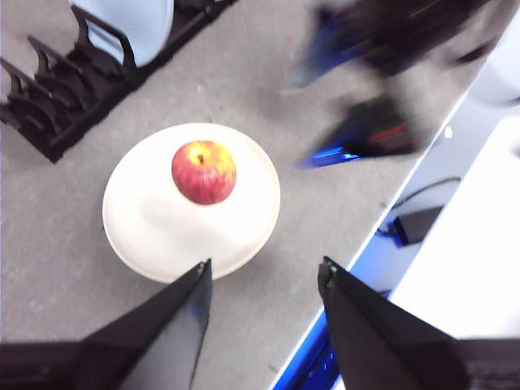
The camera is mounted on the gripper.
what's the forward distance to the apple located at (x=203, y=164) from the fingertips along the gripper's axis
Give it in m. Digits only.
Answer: 0.236
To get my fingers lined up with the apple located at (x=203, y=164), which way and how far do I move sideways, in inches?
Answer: left: 2.4
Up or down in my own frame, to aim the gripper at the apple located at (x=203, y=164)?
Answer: down
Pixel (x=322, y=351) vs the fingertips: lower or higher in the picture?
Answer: lower
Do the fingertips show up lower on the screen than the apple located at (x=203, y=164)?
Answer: yes
